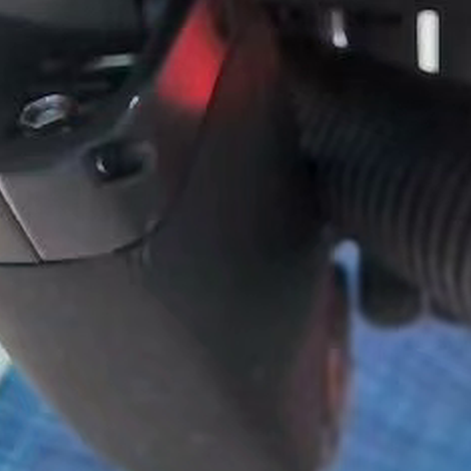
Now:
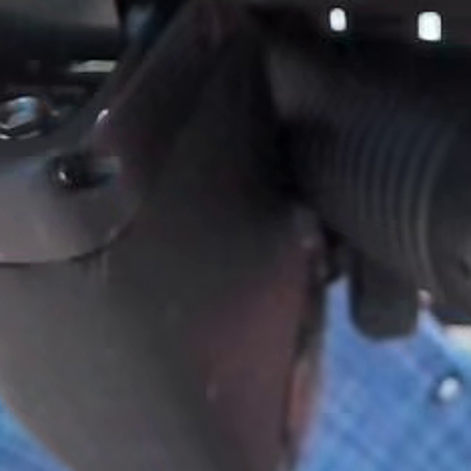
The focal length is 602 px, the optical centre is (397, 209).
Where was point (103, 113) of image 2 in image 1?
moved
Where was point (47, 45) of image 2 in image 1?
on the gripper
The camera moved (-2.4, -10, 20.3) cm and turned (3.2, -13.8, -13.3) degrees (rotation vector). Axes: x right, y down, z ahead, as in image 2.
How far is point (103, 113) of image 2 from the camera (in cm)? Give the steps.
Match in image 1: it moved, so can't triangulate
Depth by eye ≈ 5.3 cm
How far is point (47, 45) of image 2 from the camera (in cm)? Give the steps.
Match in image 1: it moves with the camera, so can't triangulate
Depth by eye ≈ 5.6 cm
